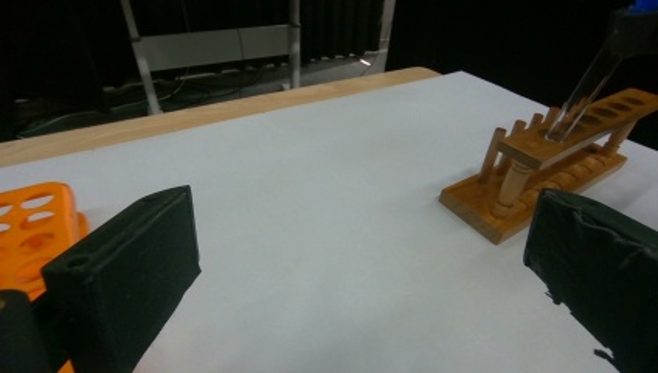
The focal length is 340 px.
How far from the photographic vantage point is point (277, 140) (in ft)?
1.296

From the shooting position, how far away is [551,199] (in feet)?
0.245

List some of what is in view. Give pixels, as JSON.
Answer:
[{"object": "wooden rack", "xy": [543, 167]}]

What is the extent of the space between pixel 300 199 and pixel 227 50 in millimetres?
1609

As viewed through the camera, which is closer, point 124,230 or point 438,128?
point 124,230

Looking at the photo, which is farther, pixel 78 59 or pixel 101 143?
pixel 78 59

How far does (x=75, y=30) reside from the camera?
1.239 m

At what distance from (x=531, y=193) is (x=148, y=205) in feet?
1.115

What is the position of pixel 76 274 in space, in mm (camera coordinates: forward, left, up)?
(53, 40, -14)

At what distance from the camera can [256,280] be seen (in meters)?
0.242

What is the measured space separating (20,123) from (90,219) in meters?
1.759

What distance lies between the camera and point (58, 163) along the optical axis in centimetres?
33.3

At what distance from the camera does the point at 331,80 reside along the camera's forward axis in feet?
7.077

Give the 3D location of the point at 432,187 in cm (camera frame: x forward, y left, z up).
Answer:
(34.3, -10.6, -0.1)

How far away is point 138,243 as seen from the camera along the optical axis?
65 millimetres

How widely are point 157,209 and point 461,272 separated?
0.242 metres

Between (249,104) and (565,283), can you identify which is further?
(249,104)

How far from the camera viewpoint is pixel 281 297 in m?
0.233
